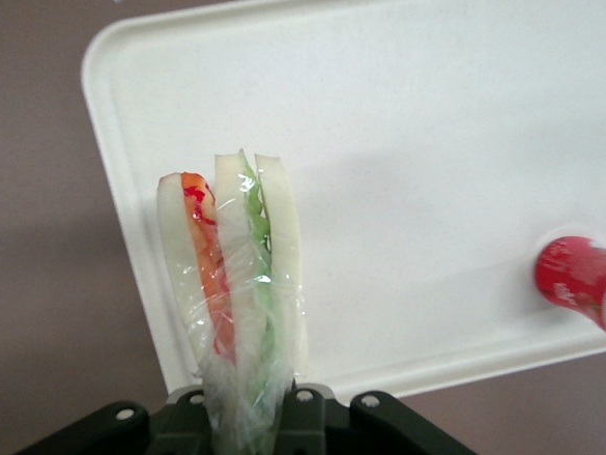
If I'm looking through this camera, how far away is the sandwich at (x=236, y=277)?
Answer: around 12.3 cm
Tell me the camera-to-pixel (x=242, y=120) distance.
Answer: around 25.5 cm
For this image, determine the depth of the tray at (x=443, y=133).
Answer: around 26.6 cm
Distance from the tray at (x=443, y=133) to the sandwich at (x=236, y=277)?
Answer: around 19.9 cm
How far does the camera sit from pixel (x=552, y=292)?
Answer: around 27.7 cm
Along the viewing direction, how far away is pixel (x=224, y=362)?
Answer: around 11.5 cm
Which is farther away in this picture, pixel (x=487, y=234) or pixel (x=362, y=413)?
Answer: pixel (x=487, y=234)
